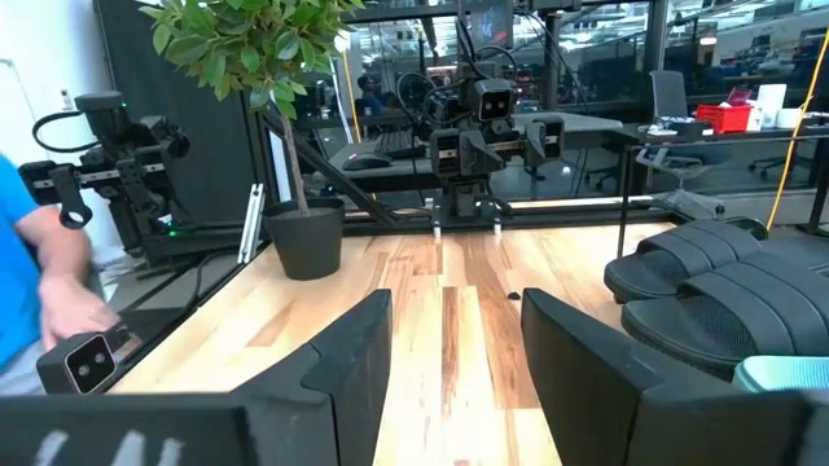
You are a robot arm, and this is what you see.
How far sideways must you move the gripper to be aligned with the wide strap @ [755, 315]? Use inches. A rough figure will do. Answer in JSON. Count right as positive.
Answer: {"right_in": 9}
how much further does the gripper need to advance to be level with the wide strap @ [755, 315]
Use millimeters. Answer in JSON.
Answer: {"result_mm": 155}
